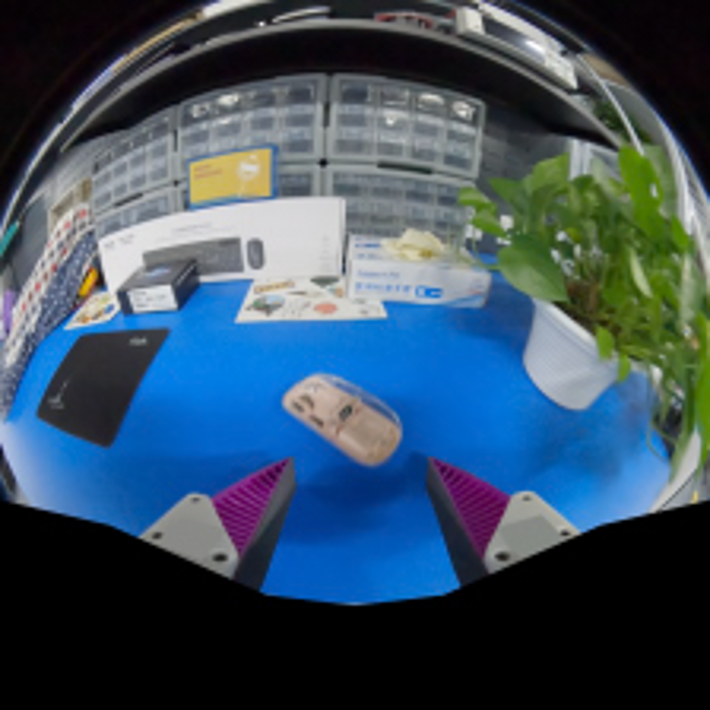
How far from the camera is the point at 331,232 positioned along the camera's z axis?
416mm

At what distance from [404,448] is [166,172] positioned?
0.608 m

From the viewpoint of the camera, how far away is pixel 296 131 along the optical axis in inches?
13.56

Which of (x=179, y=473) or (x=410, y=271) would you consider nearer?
(x=179, y=473)

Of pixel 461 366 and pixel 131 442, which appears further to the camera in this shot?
pixel 461 366

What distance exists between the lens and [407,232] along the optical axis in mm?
380

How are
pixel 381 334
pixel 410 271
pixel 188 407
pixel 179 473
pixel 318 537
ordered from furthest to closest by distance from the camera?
1. pixel 410 271
2. pixel 381 334
3. pixel 188 407
4. pixel 179 473
5. pixel 318 537

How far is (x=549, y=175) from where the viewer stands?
0.176m

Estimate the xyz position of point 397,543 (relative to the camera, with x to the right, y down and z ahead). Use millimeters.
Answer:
(30, 136, 163)

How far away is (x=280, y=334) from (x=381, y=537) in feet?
0.862

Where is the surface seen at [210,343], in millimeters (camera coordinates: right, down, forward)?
(-186, -13, 322)

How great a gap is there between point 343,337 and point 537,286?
22.9 cm

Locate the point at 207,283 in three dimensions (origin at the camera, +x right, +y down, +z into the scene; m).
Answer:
(-0.274, -0.130, 0.450)

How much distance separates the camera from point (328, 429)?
22.6 cm

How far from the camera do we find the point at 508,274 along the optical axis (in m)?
0.215

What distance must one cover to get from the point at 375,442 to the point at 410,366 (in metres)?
0.119

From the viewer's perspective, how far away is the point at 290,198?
1.393 feet

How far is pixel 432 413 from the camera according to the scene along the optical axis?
0.259m

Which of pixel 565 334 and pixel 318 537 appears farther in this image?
pixel 565 334

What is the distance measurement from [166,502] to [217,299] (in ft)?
1.092

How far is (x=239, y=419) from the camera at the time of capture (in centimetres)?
23.9

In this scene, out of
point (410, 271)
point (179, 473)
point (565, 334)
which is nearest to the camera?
point (179, 473)

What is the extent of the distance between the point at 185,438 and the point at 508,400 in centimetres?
33.7
